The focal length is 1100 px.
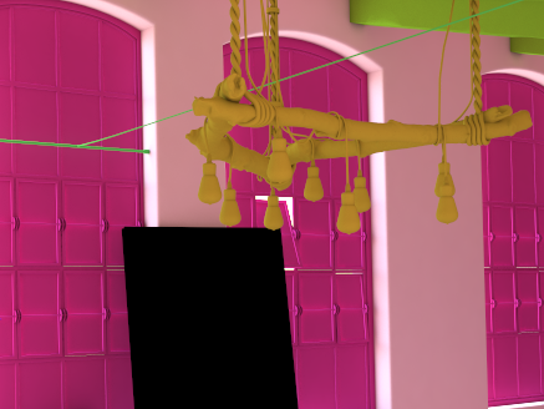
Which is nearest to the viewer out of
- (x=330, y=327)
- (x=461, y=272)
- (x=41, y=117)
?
(x=41, y=117)

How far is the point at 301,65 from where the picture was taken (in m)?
8.71

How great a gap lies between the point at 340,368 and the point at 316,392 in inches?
11.5

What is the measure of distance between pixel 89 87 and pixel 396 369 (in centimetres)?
323

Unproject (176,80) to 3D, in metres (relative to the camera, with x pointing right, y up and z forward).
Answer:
(-0.66, 0.85, 7.80)

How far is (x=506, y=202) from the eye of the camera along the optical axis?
9892 millimetres

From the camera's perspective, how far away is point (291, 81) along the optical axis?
8.63 metres

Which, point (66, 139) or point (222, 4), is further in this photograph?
point (222, 4)

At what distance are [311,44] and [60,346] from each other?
311 centimetres

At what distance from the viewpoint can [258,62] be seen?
848cm

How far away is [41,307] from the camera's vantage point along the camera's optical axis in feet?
24.0

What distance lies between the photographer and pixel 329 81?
8.85 meters

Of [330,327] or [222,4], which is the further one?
[330,327]

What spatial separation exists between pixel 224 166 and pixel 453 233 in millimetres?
2285

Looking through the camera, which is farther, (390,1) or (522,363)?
(522,363)

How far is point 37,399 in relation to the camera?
7.25 metres

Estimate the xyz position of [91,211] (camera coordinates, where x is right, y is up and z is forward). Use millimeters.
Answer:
(-1210, -51, 7584)

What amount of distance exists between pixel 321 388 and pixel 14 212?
277 centimetres

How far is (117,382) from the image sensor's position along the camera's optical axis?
758 centimetres

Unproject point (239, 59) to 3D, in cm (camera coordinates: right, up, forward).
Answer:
(-12, 57, 440)

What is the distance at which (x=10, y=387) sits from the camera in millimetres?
7155

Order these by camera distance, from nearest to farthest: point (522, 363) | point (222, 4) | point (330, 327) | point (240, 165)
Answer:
point (240, 165) → point (222, 4) → point (330, 327) → point (522, 363)

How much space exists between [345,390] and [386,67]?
8.55 feet
